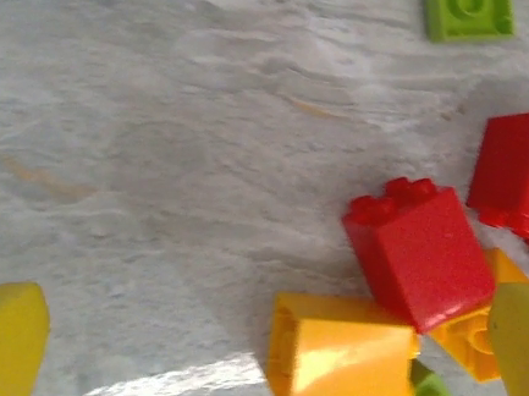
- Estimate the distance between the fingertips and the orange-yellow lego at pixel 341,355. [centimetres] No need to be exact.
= 7
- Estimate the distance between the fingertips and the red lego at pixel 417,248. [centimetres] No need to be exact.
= 8
